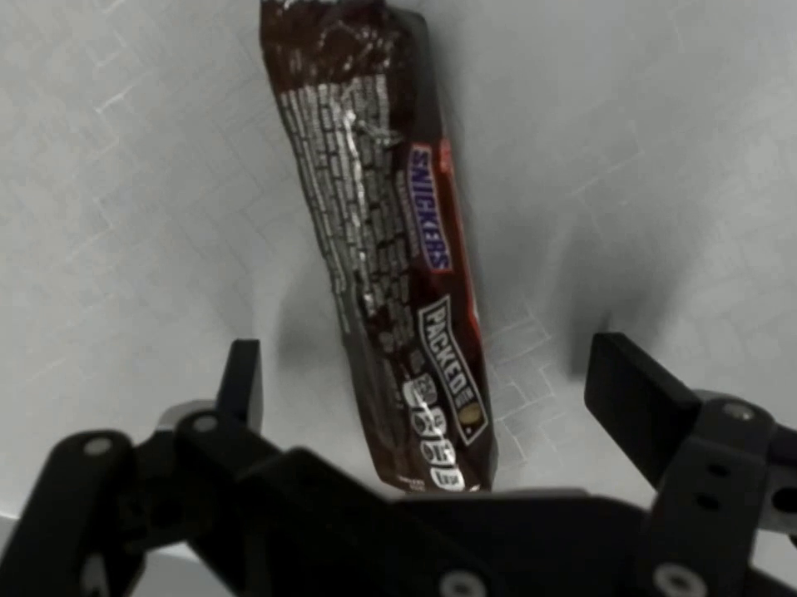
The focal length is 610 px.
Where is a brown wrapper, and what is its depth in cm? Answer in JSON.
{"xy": [348, 52], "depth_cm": 12.2}
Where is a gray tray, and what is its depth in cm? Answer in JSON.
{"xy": [41, 202], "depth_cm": 16.6}
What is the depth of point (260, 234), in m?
0.16
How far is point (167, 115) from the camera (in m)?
0.15
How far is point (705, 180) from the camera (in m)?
0.15
